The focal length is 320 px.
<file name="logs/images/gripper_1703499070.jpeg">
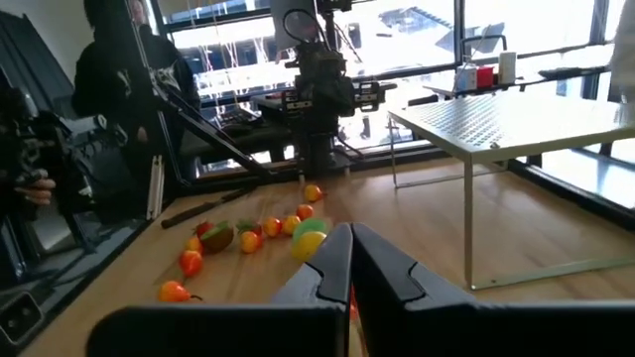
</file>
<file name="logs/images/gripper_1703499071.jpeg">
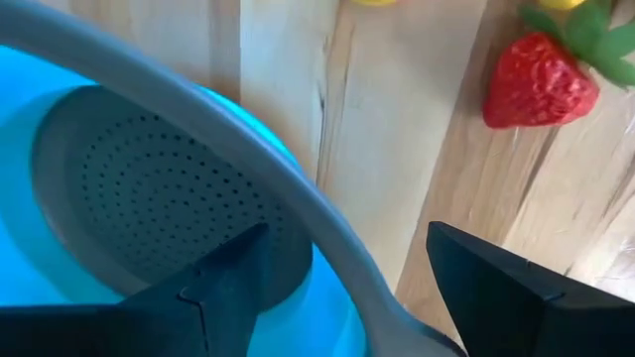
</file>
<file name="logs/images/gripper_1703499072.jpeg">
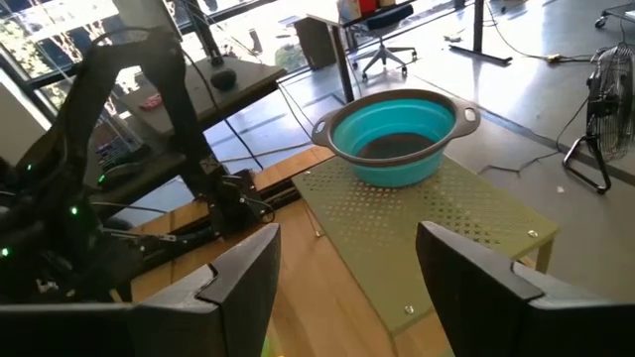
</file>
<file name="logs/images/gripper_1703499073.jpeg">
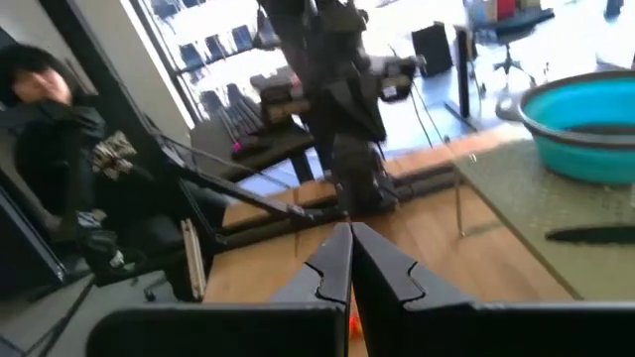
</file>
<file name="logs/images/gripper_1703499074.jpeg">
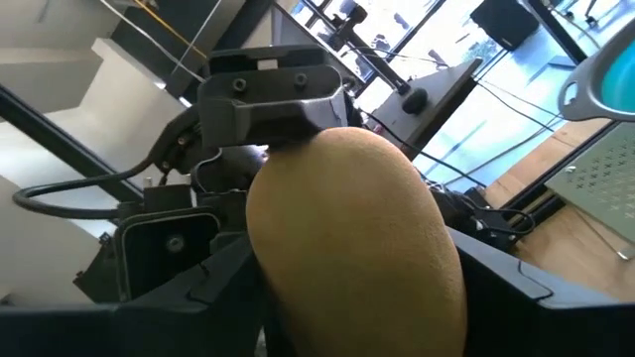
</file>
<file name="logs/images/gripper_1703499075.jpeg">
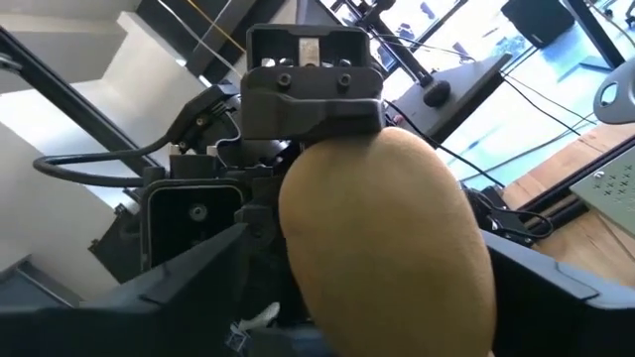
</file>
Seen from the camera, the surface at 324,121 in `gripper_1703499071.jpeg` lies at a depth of 14 centimeters.
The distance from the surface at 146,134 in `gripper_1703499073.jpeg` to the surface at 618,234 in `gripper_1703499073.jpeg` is 66 centimeters.
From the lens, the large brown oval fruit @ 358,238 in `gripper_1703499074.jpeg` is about 7 centimeters away.
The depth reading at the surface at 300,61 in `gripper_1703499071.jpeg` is 13 centimeters.
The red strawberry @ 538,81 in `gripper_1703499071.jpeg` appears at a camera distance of 10 centimeters.
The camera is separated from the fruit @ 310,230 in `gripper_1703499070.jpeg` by 47 centimeters.
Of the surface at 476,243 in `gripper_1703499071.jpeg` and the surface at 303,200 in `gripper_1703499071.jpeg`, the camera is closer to the surface at 303,200 in `gripper_1703499071.jpeg`.
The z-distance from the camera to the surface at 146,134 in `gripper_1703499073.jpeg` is 56 centimeters.
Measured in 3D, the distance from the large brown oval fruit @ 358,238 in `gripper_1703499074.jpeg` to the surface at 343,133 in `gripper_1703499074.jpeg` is 3 centimeters.
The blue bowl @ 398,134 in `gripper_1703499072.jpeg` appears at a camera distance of 57 centimeters.
